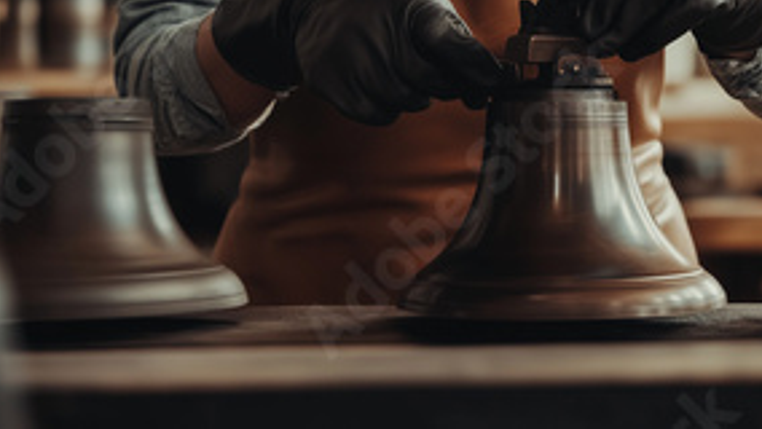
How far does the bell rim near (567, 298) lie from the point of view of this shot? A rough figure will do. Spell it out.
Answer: five feet
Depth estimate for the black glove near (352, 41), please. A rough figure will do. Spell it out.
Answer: five feet
